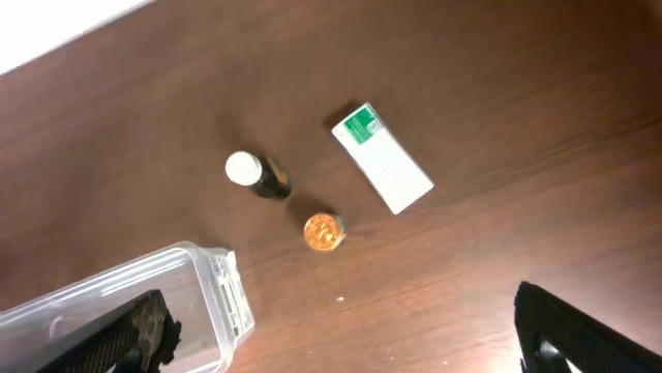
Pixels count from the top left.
**Measured from the gripper fingertips, where does the dark bottle sit? Use inches and the camera axes x right, y down, z forward, and give x, y, z.**
[-2.6, -1.8, 8.8]

**Find x, y, z, in inches, such that the small gold jar is at the fingertip point plus (x, y, z) along the camera axes x right, y down, z forward.**
[-0.2, 0.6, 10.6]

